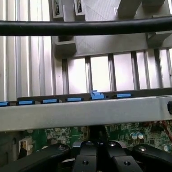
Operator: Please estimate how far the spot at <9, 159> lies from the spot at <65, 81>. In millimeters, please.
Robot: 141 mm
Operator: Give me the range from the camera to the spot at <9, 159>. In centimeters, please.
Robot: 23.4 cm
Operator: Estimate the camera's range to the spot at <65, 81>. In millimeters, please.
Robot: 297 mm
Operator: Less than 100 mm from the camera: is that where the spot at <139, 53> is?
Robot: No
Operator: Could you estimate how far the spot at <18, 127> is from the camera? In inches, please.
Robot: 4.7 in
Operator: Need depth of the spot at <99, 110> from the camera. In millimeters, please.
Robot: 122 mm
